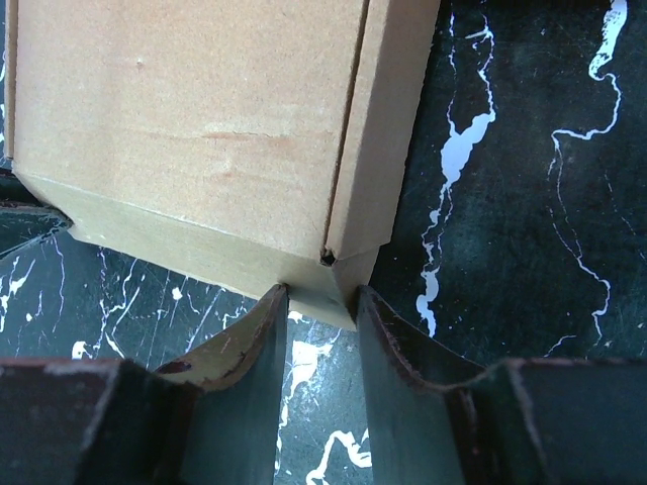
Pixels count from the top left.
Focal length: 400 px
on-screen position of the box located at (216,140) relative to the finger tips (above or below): Above
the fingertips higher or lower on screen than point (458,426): Higher
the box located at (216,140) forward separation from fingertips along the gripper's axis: 3.1 centimeters
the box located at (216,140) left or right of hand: Left
